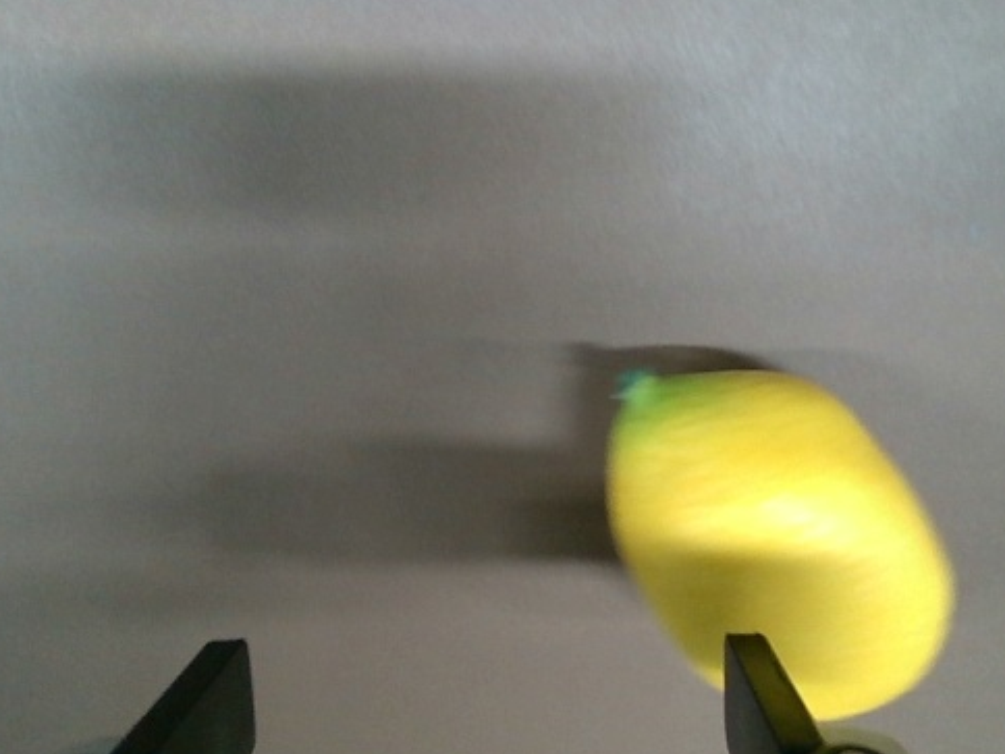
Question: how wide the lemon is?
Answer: ~5.6 cm

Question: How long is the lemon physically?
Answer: ~7.9 cm

